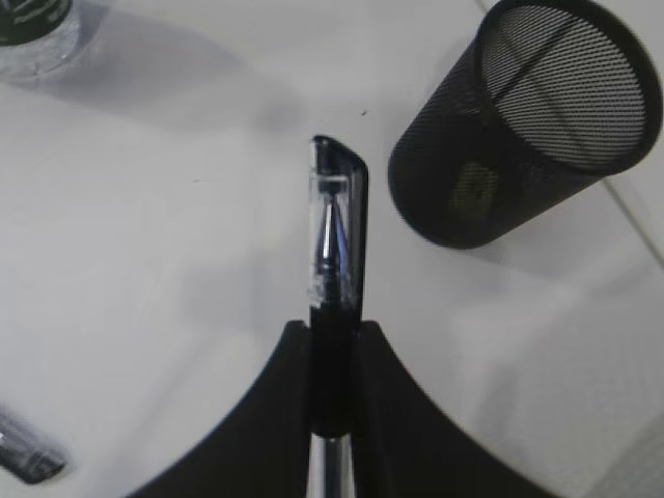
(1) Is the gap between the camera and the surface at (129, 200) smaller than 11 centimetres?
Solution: no
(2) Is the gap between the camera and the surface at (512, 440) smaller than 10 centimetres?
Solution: no
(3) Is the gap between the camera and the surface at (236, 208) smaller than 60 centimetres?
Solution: yes
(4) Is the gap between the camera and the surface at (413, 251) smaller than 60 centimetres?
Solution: yes
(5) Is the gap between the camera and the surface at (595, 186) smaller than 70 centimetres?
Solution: yes
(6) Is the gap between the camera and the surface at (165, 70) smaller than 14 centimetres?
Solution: no
